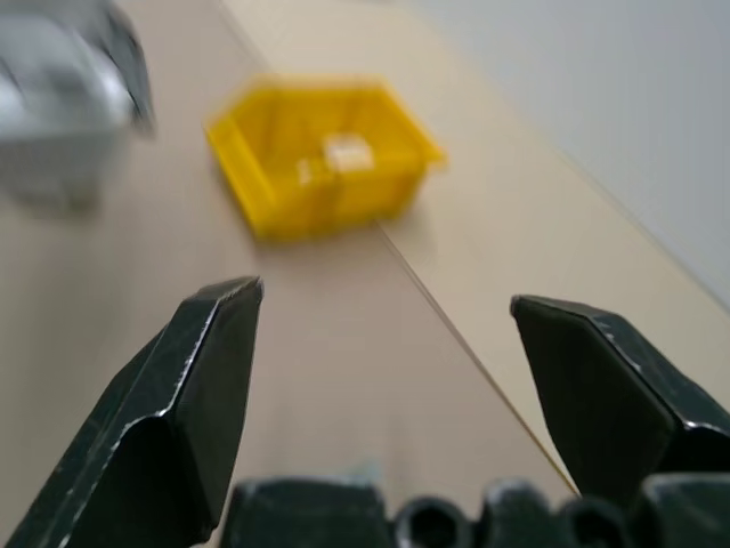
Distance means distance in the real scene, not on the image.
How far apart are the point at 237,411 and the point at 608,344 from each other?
0.061m

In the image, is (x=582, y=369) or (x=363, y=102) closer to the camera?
(x=582, y=369)

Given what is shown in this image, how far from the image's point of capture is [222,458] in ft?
0.230

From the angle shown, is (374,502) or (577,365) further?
(577,365)

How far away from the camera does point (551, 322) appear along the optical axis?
0.275 ft

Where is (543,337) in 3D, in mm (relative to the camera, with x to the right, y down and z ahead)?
(36, 12, 88)

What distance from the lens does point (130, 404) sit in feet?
0.188

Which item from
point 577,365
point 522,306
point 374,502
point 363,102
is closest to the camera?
point 374,502

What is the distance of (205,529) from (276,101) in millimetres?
342

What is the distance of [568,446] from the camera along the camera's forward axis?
79 mm

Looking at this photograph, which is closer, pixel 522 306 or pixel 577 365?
pixel 577 365

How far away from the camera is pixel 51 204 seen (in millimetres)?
315

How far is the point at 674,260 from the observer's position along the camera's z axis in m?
0.553

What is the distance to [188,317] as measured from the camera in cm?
7.0

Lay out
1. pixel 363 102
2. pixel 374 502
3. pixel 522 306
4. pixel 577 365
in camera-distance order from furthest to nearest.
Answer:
1. pixel 363 102
2. pixel 522 306
3. pixel 577 365
4. pixel 374 502

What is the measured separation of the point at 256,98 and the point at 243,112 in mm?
14

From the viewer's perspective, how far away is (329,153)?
16.05 inches

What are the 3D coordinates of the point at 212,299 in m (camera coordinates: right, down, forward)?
(-0.024, 0.004, 0.075)

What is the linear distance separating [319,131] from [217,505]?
0.370 meters

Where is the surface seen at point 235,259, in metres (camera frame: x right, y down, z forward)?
(-0.093, -0.011, 0.335)

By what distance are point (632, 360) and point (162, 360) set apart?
67 millimetres

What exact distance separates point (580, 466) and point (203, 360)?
64 mm

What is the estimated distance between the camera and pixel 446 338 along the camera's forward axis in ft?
1.183
